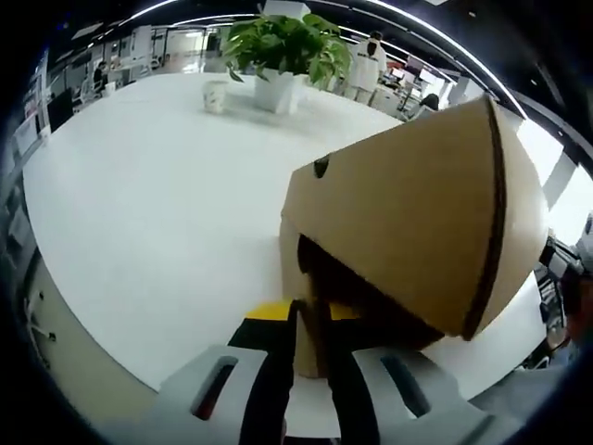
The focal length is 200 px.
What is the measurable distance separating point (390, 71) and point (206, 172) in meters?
6.404

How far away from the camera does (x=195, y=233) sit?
20.0 centimetres

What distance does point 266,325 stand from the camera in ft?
0.260

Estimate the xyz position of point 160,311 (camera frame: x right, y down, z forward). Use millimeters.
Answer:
(-136, 91, 131)

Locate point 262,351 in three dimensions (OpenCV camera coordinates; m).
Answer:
(-0.016, 0.053, 0.061)

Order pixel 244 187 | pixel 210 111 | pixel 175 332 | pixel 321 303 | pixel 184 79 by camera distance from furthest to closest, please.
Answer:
pixel 184 79 > pixel 210 111 > pixel 244 187 > pixel 175 332 > pixel 321 303

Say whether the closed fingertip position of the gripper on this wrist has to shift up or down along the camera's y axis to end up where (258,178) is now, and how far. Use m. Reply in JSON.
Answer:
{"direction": "up", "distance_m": 0.106}

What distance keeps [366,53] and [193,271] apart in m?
2.919

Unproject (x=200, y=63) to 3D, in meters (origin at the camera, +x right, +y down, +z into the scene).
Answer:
(-2.753, -4.003, 3.466)

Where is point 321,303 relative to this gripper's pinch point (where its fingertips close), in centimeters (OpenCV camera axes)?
(1.2, -0.2, -2.5)

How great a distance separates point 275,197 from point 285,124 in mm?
269

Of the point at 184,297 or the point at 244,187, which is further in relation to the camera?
the point at 244,187

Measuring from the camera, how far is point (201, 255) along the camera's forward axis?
185mm

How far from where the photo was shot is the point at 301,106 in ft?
1.957

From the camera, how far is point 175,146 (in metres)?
0.299

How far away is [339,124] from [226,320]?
0.570m

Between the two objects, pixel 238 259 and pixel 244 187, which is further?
pixel 244 187

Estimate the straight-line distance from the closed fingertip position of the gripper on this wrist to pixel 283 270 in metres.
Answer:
0.067

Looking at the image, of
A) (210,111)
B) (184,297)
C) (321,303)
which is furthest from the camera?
(210,111)

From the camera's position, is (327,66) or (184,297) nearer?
(184,297)

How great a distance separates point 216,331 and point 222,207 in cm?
15.1

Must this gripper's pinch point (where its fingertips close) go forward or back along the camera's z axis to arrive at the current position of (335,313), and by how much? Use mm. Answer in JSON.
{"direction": "back", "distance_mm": 37}

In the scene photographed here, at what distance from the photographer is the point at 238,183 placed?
27.2cm

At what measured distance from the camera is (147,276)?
0.148m

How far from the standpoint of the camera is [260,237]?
8.66 inches

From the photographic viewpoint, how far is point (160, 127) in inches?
13.43
